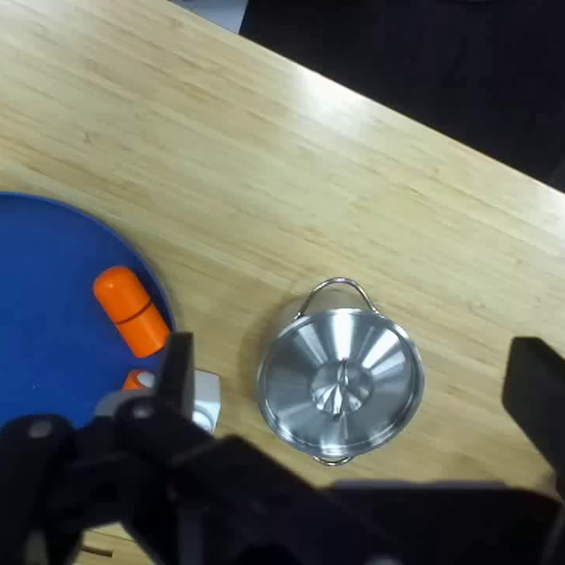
Tell me how wide the lidded silver pot is. (in inches) Round it.
5

Work out how far the lidded silver pot is from the camera's viewpoint. (in inches) Round it.
16

